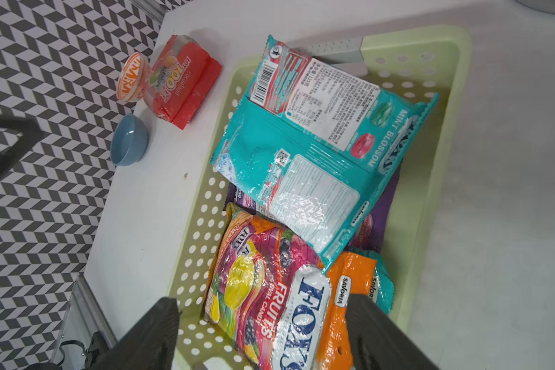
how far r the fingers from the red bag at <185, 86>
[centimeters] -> 38.4
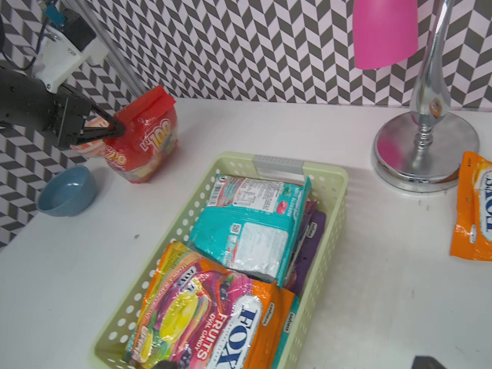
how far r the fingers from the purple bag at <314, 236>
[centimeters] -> 27.6
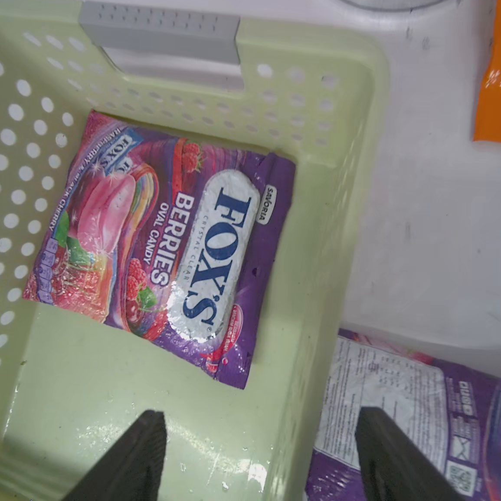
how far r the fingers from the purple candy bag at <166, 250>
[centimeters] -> 11.6
